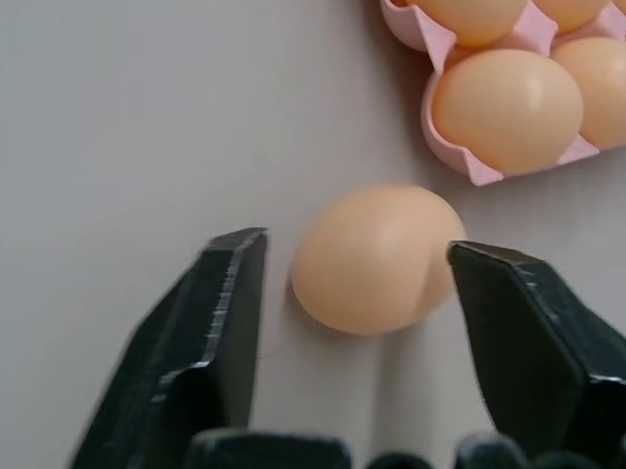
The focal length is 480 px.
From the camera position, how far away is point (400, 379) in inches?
5.21

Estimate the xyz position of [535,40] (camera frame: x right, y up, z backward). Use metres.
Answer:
(0.074, 0.064, -0.154)

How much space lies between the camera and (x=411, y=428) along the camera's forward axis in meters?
0.130

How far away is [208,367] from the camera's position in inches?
2.43

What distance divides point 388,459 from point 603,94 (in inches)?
5.68

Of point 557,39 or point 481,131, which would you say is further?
point 557,39

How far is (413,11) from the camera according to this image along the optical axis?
0.140 meters

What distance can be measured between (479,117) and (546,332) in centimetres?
8.7

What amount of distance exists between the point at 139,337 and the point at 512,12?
0.461 feet

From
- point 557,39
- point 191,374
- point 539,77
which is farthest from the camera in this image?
point 557,39

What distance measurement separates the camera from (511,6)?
14.1cm

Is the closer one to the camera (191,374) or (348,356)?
(191,374)

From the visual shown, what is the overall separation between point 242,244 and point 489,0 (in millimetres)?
110

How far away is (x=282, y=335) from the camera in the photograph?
0.398ft

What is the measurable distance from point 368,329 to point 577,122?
9.2cm

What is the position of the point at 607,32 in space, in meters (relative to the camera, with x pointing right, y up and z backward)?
(0.109, 0.075, -0.170)

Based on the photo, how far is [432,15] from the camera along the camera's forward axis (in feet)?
0.467

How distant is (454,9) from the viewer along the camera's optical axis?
139 mm

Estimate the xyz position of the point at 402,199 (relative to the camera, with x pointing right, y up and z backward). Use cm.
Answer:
(2.3, 0.9, -12.0)

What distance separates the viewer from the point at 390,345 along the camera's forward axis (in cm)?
13.4

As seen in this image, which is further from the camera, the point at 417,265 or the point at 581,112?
the point at 581,112

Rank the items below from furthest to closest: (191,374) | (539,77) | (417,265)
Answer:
(539,77) → (417,265) → (191,374)

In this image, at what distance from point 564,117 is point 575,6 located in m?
0.052
